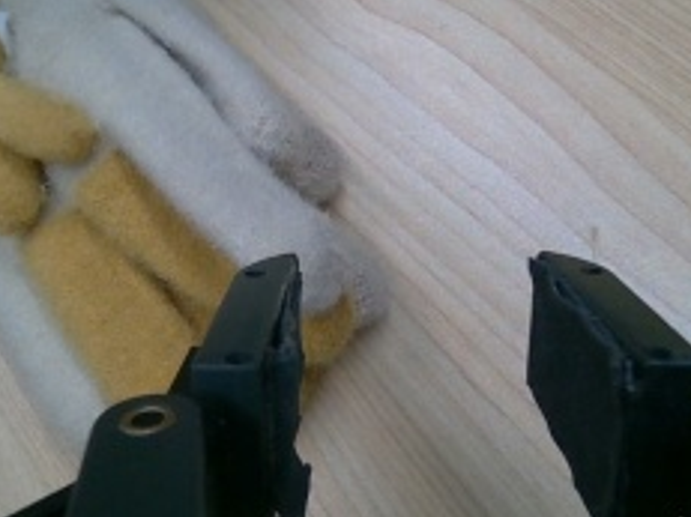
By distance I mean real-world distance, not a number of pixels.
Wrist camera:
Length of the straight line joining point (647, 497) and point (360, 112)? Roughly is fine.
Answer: 13 cm
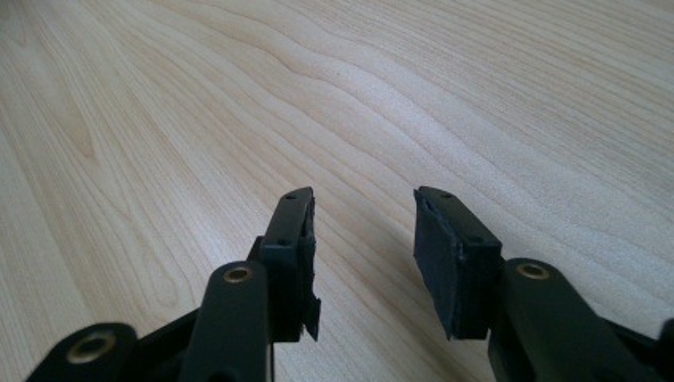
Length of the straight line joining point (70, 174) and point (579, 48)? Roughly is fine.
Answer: 25 cm
